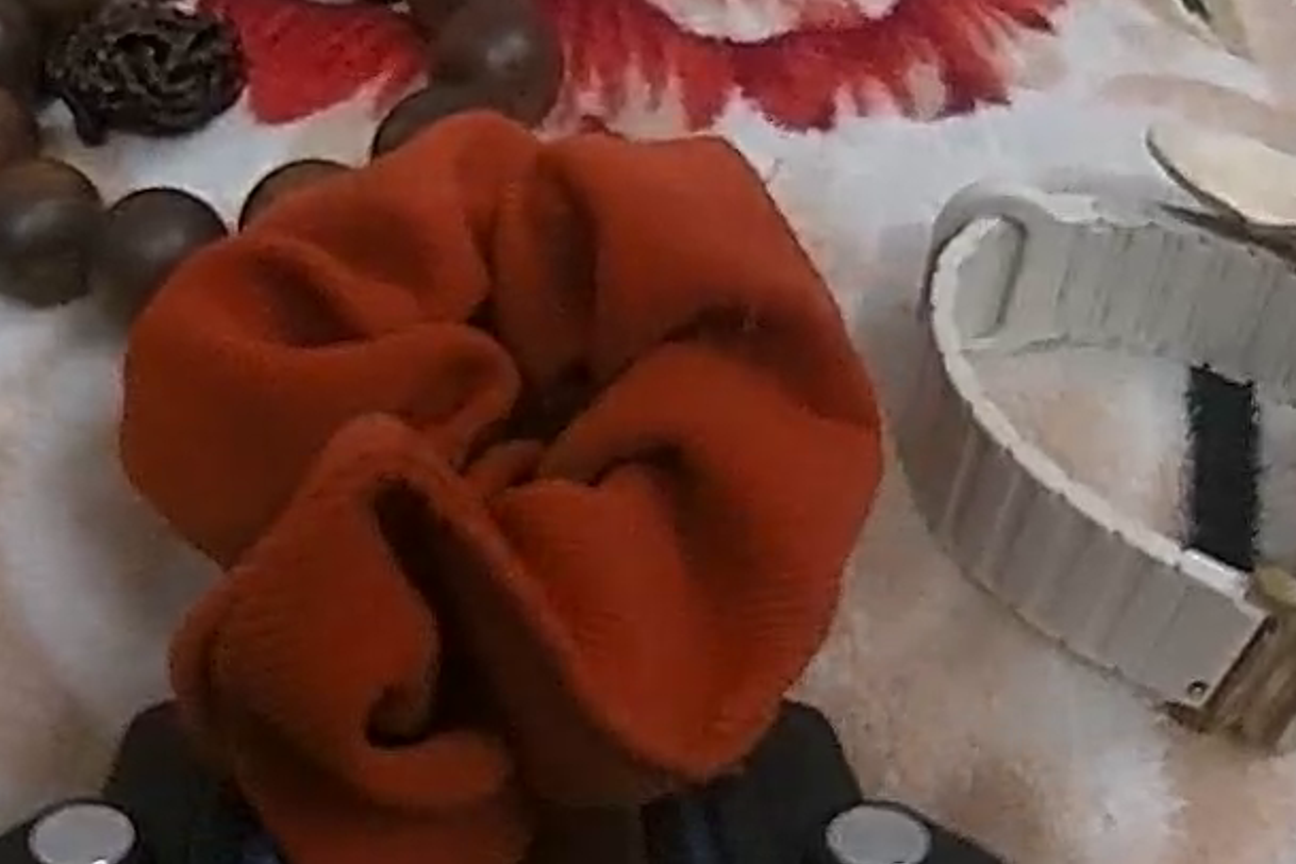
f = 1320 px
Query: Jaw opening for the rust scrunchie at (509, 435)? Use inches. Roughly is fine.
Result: 2 in, roughly.
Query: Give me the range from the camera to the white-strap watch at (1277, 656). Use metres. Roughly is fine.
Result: 0.10 m or so.
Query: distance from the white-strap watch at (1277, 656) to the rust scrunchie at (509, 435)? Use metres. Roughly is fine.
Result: Roughly 0.08 m in a straight line.
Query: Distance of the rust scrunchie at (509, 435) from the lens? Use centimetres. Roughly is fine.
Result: Around 10 cm.
